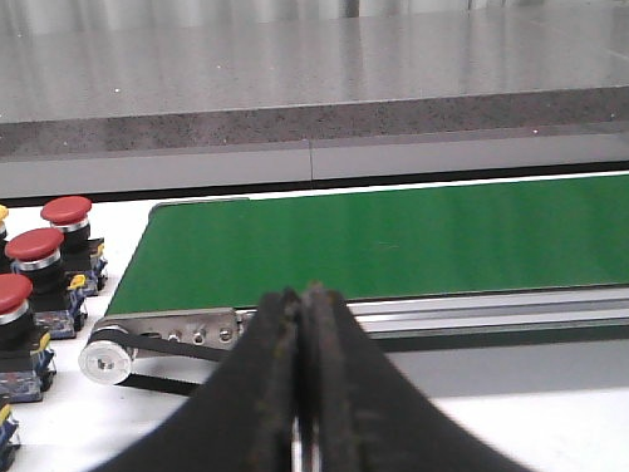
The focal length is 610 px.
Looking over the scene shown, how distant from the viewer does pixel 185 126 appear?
63.3 centimetres

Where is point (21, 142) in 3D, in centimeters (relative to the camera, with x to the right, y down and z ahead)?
(-30.6, -9.8, 63.5)

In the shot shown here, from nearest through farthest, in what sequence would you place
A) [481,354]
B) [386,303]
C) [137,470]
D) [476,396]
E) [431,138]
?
1. [137,470]
2. [386,303]
3. [476,396]
4. [481,354]
5. [431,138]

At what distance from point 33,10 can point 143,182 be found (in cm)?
67.4

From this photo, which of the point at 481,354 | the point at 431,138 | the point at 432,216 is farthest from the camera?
the point at 431,138

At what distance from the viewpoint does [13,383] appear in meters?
0.386

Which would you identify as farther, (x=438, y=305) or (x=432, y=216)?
(x=432, y=216)

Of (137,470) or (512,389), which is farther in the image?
(512,389)

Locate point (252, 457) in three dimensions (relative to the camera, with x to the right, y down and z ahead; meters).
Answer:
(-0.006, 0.023, 0.066)

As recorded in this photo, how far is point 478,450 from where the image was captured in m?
0.069

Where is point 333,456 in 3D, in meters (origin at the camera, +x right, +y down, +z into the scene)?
(0.002, 0.026, 0.074)

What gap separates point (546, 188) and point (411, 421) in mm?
436

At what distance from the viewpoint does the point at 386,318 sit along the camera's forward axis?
35.5cm

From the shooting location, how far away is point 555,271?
0.368 metres

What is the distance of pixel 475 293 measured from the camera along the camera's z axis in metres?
0.353

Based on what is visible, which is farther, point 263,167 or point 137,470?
point 263,167

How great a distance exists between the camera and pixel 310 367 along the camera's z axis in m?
0.111

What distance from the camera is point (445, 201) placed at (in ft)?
1.525

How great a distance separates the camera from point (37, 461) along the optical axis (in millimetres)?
352

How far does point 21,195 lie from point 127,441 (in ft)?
1.348

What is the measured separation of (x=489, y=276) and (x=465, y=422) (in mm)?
84

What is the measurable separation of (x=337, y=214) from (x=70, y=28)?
36.02 inches

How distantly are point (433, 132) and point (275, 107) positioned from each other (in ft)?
0.555
